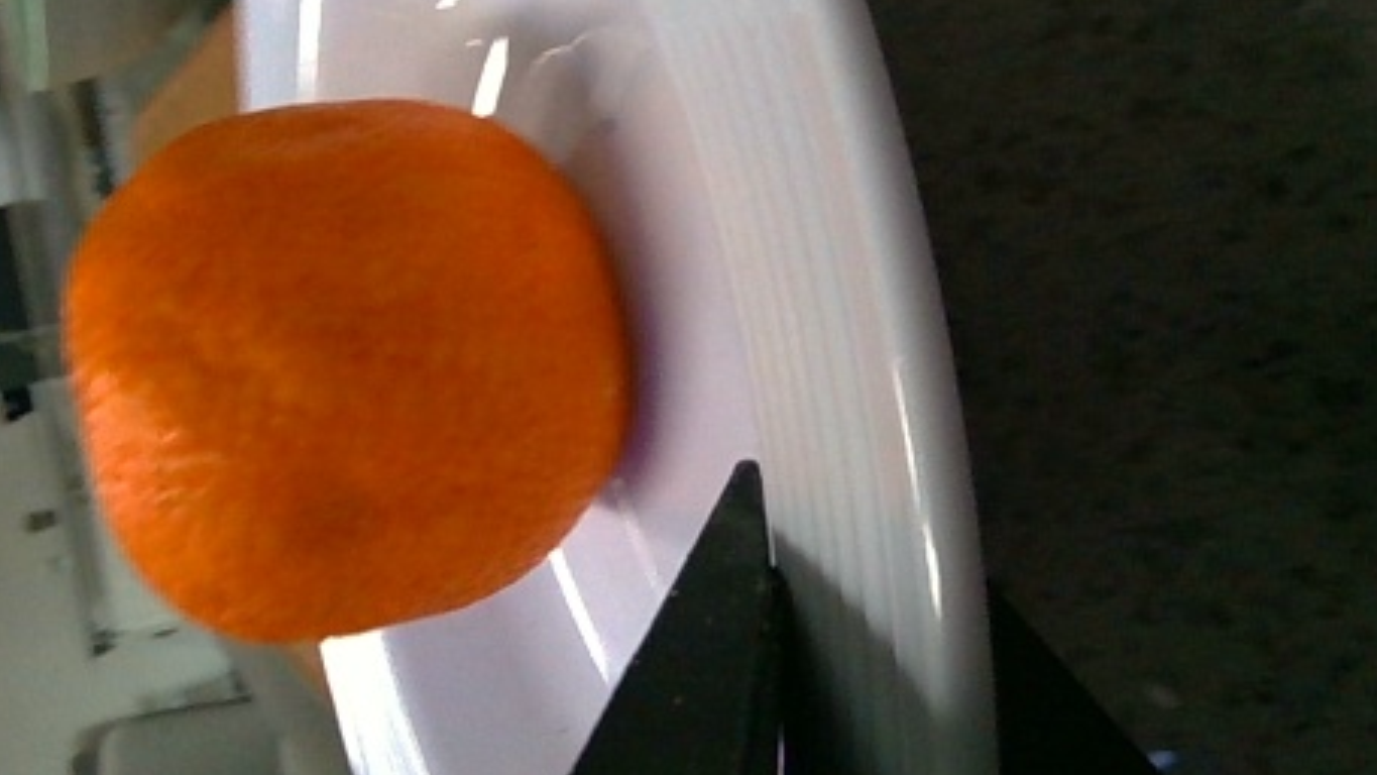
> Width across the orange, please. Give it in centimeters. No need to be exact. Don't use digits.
six centimetres
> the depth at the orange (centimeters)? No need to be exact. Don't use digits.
thirteen centimetres
